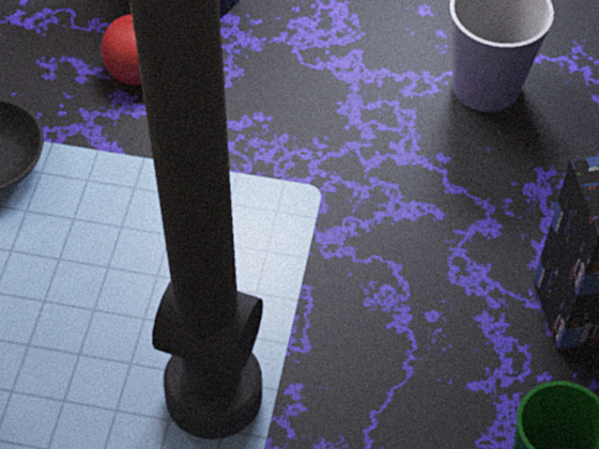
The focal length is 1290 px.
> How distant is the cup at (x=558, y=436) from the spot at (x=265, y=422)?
Approximately 21.8 cm
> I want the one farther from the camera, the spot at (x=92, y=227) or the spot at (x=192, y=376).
The spot at (x=92, y=227)
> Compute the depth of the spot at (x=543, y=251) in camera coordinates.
Approximately 101.9 cm
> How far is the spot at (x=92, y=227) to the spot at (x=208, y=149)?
Approximately 40.1 cm
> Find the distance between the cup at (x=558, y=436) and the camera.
Approximately 94.7 cm
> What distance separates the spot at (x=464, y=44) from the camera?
Approximately 109.7 cm
